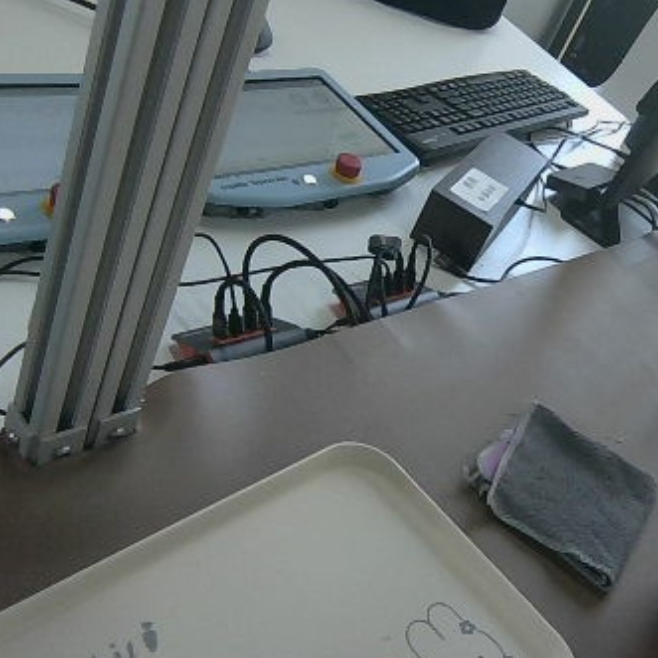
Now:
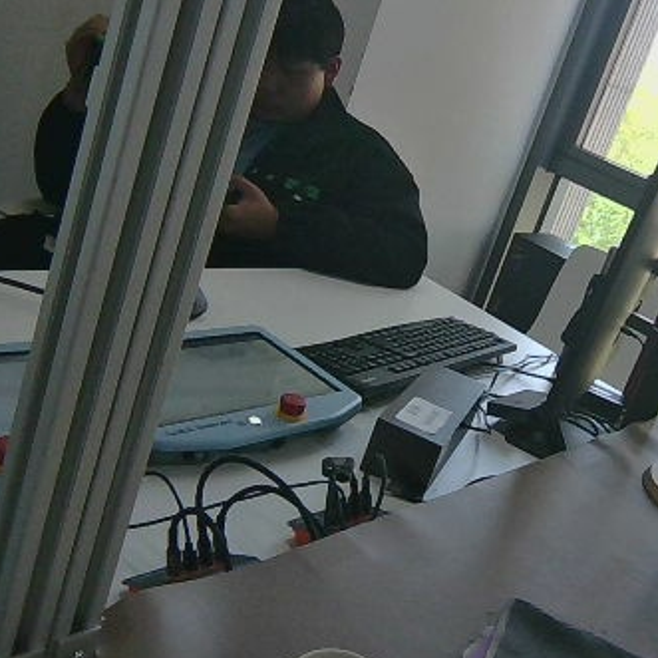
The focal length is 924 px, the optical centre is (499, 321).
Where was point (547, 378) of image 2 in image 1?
[614, 150]
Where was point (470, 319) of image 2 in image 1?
[543, 74]
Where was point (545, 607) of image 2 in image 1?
[566, 412]
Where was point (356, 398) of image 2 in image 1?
[414, 161]
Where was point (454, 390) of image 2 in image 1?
[513, 163]
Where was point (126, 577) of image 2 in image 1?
[175, 333]
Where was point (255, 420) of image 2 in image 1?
[310, 179]
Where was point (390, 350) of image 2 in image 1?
[455, 107]
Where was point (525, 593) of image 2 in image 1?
[549, 396]
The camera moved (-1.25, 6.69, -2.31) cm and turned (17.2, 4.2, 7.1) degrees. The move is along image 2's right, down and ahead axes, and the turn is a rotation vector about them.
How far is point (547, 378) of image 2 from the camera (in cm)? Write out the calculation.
Same point in image 1: (614, 150)
Lens distortion: small
With the camera's turn undone = (614, 150) rotated by (-17.2, -4.2, -7.1) degrees = (540, 421)
Parallax in y = 421 − 378 = 43 px
Pixels from centre = 421 − 321 = 100 px
Depth = (focal length × move down − pixels from centre × move ahead) ÷ parallax = (924 × 6.69 − 100 × (-2.31)) ÷ 43 = (6181.56 − (-231)) ÷ 43 = 6412.56 ÷ 43 = 149.1 cm
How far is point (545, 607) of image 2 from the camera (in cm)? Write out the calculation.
Same point in image 1: (566, 412)
Lens distortion: small
With the camera's turn undone = (566, 412) rotated by (-17.2, -4.2, -7.1) degrees = (530, 703)
Parallax in y = 703 − 607 = 96 px
Pixels from centre = 703 − 321 = 382 px
Depth = (focal length × move down − pixels from centre × move ahead) ÷ parallax = (924 × 6.69 − 382 × (-2.31)) ÷ 96 = (6181.56 − (-882.42)) ÷ 96 = 7063.98 ÷ 96 = 73.6 cm
